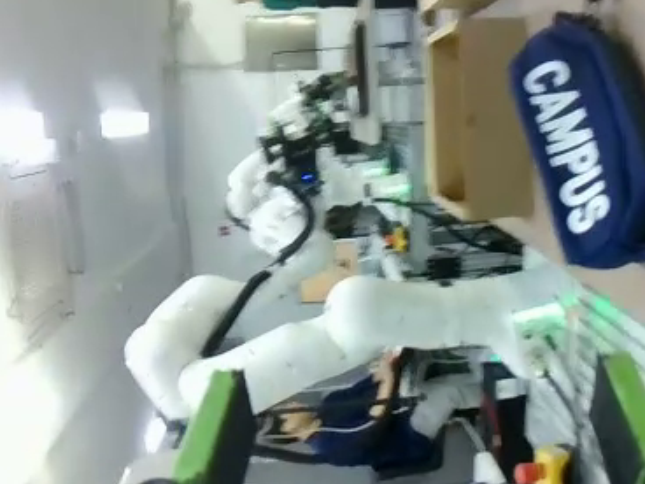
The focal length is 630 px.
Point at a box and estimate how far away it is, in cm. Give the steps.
Position in the image: (481, 165)
Endpoints: (479, 20), (479, 220)
Size in the image = 220 - 20 = 200 px
Physical size ≈ 23.5 cm
Distance from the camera = focal length * physical size / size in the image = 630 * 23.5 / 200 = 74.0 cm
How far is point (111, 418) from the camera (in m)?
3.647
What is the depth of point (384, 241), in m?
2.837
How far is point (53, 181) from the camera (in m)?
3.199
